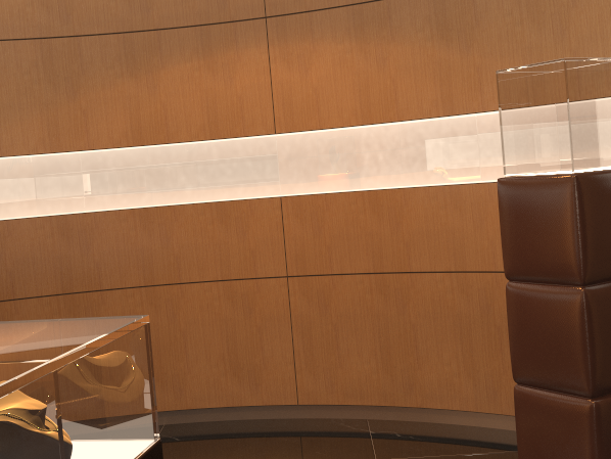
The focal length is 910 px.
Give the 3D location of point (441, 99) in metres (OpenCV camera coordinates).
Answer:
(0.80, -0.77, 5.36)

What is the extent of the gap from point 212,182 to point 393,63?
54.9 inches

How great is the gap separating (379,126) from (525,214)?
1596 millimetres

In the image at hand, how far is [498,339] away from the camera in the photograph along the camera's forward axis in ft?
17.5

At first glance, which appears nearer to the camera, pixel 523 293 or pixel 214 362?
pixel 523 293

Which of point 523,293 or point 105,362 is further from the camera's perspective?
point 523,293

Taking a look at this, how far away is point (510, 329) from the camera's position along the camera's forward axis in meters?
4.34

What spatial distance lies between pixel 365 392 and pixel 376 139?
5.19 feet

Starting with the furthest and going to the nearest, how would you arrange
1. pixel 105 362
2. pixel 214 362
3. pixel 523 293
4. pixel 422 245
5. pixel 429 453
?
pixel 214 362 > pixel 422 245 > pixel 429 453 > pixel 523 293 > pixel 105 362

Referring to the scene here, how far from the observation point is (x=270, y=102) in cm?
577

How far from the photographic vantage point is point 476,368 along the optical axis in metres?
5.42

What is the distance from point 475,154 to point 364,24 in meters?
1.06

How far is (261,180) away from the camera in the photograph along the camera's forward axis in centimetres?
583

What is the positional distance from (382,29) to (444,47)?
0.42 metres

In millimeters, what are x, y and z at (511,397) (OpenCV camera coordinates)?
(1176, 957, 5315)

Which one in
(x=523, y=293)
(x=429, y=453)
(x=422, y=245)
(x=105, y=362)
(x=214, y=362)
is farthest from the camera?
(x=214, y=362)

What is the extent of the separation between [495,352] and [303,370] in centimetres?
124

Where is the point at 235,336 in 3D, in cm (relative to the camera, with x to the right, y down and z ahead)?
(-46, 70, 593)

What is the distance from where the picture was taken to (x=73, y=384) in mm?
2188

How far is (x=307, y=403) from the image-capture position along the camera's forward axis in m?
5.88

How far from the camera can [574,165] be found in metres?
3.99

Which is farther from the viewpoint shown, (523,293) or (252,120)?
(252,120)

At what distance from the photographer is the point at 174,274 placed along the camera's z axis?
233 inches
